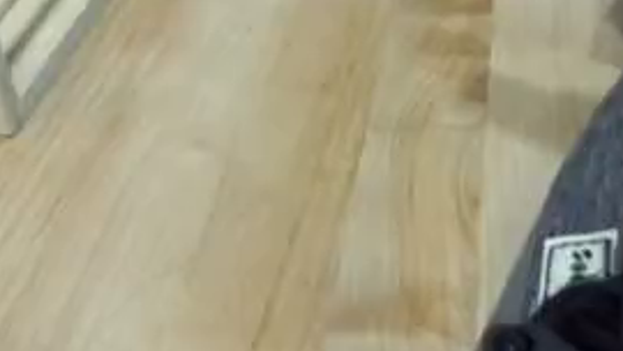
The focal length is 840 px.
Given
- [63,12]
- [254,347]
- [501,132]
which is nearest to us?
[254,347]

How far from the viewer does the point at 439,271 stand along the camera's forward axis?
272mm

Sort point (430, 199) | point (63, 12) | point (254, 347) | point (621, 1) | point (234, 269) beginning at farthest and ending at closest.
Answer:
point (621, 1) → point (63, 12) → point (430, 199) → point (234, 269) → point (254, 347)

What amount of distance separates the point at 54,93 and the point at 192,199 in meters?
0.08

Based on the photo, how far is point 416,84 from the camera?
343 millimetres

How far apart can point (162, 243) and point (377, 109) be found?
0.329 ft

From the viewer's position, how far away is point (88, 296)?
266 millimetres

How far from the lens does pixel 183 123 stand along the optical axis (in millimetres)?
324

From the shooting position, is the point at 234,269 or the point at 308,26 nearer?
the point at 234,269

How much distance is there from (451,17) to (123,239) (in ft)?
0.59

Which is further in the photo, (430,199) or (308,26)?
(308,26)

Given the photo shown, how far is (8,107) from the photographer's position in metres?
0.31

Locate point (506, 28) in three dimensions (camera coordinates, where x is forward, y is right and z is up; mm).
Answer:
(373, 87, 66)

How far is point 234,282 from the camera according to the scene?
0.27m

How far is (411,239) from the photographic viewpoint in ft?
0.93

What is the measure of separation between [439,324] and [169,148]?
11.9 centimetres

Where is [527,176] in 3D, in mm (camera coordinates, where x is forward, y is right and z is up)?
(305, 80, 0)

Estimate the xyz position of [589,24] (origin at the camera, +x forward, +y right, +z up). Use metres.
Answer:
(0.378, 0.128, 0.070)

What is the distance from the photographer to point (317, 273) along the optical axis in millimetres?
272

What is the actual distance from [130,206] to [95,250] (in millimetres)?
20

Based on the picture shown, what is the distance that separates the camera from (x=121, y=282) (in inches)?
10.65

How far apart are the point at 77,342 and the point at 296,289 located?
0.210 ft

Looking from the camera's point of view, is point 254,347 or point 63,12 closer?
point 254,347
